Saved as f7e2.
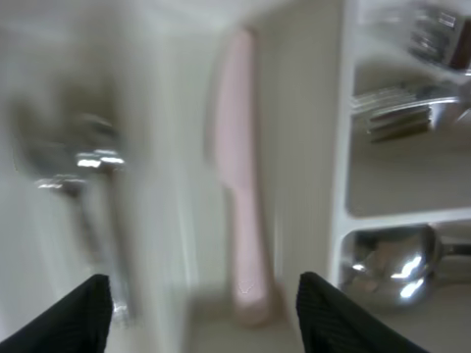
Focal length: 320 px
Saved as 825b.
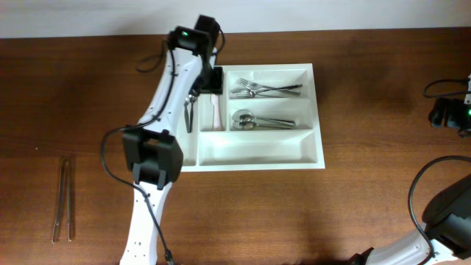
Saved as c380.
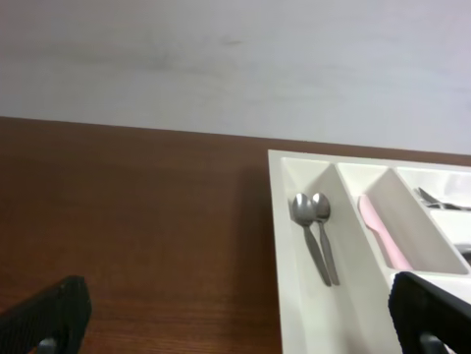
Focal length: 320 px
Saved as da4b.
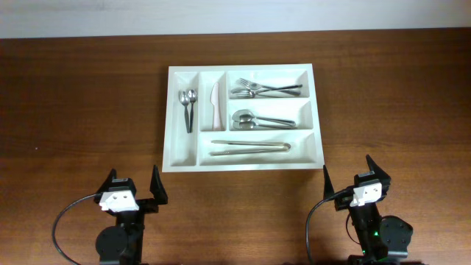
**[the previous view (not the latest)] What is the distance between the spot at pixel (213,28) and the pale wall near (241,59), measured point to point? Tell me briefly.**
About 2.7 inches, straight-line.

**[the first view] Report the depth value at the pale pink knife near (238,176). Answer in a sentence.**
It's roughly 7.0 inches from the lens.

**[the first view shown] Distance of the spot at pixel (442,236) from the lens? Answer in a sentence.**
It's roughly 7.9 inches from the lens.

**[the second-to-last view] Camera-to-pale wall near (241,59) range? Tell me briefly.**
Close to 22.0 inches.

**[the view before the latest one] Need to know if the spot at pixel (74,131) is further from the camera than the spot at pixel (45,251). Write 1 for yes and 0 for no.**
1

